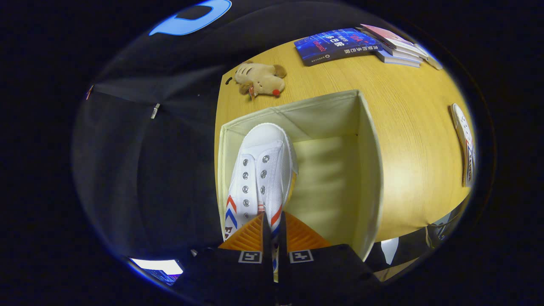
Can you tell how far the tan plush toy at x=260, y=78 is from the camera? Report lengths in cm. 32.9 centimetres
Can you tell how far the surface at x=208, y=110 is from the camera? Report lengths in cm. 77.4 centimetres
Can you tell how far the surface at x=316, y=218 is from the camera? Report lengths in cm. 27.9 centimetres
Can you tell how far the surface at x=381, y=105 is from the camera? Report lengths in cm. 22.5 centimetres
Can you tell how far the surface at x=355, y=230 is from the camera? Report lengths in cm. 22.4 centimetres
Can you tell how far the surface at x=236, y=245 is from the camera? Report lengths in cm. 7.8 centimetres
